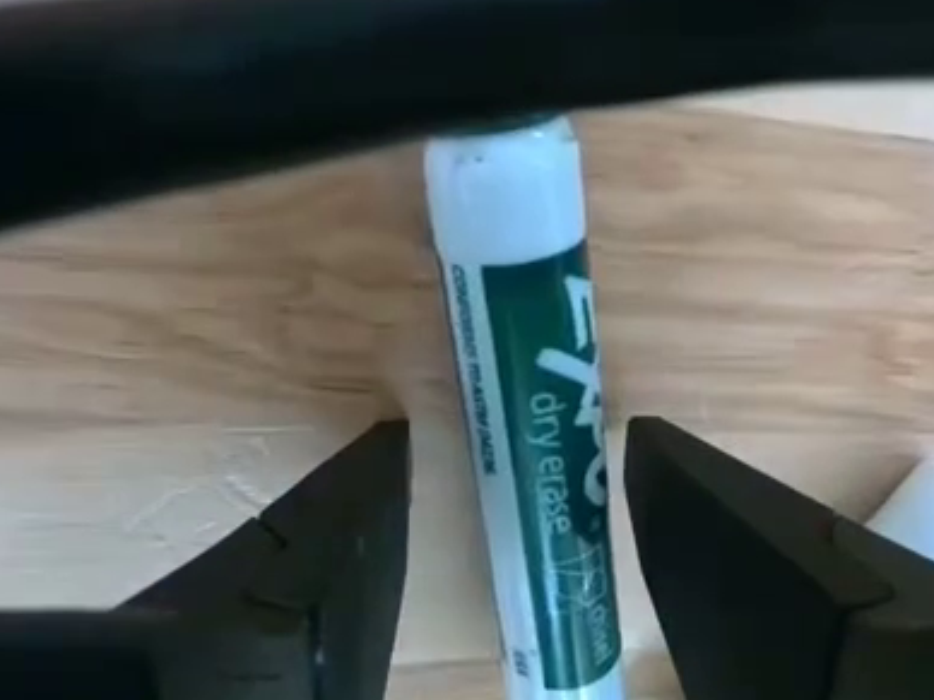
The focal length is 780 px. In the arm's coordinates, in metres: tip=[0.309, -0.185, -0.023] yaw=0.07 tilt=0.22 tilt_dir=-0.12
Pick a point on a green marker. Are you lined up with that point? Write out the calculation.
Green marker: pixel (525, 487)
Going straight down, the gripper lands at: (525, 458)
Offset right in the picture ≈ -0.005 m
Offset up in the picture ≈ 0.007 m (measured in the arm's xy plane; from this camera angle, the point appears below the landing spot)
Picture right, in the arm's axes = (cos(yaw), sin(yaw)) = (cos(0.07), sin(0.07)) = (0.998, 0.070)
Picture up, in the arm's axes = (-sin(yaw), cos(yaw)) = (-0.070, 0.998)
Move = offset right × picture right + offset up × picture up = -0.005 × (0.998, 0.070) + 0.007 × (-0.070, 0.998) = (-0.005, 0.007) m
Goal = tip + move = (0.309, -0.185) + (-0.005, 0.007) = (0.304, -0.178) m
Length of the move = √((-0.005)² + 0.007²) = 0.009 m
Lined up (within 0.02 m)? 0.009 < 0.02, so yes
